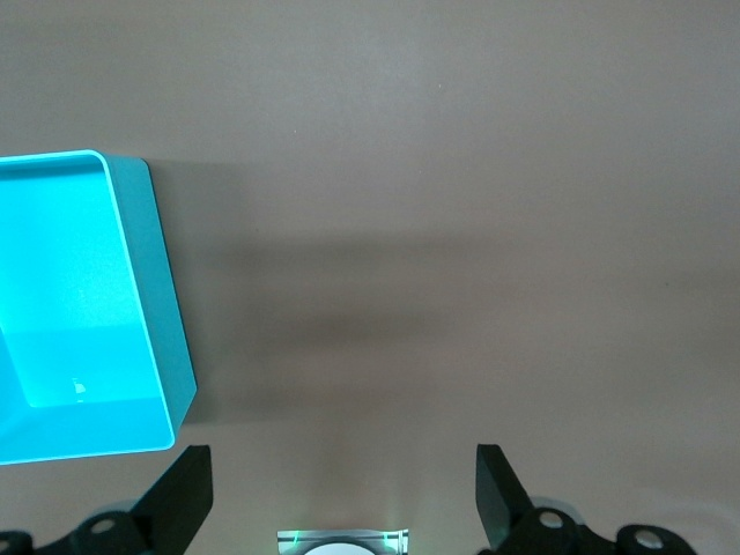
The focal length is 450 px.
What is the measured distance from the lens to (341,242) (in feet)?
1.746

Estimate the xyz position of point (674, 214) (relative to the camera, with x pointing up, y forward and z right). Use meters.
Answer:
(0.082, 0.533, 0.361)

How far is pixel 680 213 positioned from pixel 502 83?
26.9 cm

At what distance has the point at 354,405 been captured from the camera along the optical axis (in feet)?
1.978

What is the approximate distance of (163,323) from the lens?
1.641 feet

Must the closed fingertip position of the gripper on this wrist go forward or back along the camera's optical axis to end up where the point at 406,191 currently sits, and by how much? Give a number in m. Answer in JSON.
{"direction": "forward", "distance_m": 0.351}

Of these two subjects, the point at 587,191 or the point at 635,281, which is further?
the point at 635,281

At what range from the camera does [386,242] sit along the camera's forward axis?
534 millimetres

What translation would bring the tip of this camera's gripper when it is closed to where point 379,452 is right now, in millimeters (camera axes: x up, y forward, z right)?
(-177, 464, 19)

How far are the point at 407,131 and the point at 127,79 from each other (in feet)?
0.994

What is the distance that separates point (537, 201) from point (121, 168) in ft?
1.464

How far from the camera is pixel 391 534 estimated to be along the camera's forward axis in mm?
677

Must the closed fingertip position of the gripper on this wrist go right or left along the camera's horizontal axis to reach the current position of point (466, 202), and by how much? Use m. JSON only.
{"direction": "right", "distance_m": 0.118}

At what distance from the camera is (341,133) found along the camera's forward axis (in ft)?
1.619

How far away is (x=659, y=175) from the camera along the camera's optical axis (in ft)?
1.699

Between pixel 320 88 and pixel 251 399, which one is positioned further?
pixel 251 399

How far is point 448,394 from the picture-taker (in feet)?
1.973

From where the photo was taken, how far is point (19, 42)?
1.501 feet

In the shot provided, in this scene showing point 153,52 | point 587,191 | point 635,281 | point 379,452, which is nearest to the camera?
point 153,52

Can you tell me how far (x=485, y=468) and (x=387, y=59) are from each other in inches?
17.54

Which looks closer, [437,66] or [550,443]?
[437,66]

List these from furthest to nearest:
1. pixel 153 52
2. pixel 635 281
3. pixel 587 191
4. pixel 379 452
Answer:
pixel 379 452
pixel 635 281
pixel 587 191
pixel 153 52

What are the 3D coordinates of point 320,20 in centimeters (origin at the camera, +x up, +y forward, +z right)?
(27.0, 45.8, -5.4)

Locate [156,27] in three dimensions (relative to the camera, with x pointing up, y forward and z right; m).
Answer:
(0.262, 0.456, -0.223)

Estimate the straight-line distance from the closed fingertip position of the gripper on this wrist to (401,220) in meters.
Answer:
0.388

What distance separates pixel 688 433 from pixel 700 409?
39 millimetres

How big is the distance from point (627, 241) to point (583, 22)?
0.823ft
